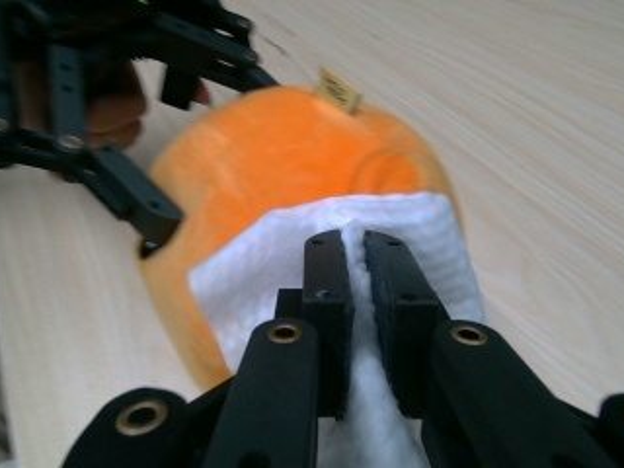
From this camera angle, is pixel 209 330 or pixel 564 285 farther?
pixel 564 285

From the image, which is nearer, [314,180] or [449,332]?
[449,332]

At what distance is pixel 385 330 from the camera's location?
0.272ft

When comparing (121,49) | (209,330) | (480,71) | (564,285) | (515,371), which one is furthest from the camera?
(480,71)

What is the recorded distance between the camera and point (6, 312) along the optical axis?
0.727ft

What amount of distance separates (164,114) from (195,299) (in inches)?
9.73

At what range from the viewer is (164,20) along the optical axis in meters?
0.186

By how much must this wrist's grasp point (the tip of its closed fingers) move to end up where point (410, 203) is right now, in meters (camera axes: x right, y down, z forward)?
(0.022, -0.018, 0.019)

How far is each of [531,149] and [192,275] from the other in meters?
0.243

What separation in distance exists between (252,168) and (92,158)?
5.8 cm

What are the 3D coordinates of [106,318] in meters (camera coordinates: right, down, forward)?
(-0.106, 0.044, 0.216)

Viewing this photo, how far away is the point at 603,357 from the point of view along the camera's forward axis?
0.612ft

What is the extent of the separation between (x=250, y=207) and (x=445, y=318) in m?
0.072

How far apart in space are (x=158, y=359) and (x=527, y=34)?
0.387 m

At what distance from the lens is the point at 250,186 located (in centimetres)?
13.6

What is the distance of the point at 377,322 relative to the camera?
0.091 m

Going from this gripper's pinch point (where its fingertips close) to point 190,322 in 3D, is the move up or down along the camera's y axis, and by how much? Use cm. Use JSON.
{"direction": "down", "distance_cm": 1.9}

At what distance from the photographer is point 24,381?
19.7 centimetres

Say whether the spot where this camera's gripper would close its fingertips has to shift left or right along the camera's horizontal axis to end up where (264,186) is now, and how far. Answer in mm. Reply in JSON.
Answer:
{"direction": "left", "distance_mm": 23}

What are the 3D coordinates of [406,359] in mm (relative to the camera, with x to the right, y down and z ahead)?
(17, 23, 78)

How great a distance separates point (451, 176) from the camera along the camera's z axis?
26.3 cm

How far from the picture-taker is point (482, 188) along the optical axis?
25.6cm

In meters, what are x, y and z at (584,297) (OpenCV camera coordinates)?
(0.133, 0.031, 0.206)

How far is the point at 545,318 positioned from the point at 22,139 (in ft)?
0.753

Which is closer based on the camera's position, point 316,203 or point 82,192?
point 316,203

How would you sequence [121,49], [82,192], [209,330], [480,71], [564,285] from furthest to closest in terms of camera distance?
1. [480,71]
2. [82,192]
3. [564,285]
4. [121,49]
5. [209,330]

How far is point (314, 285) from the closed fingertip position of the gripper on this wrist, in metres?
0.033
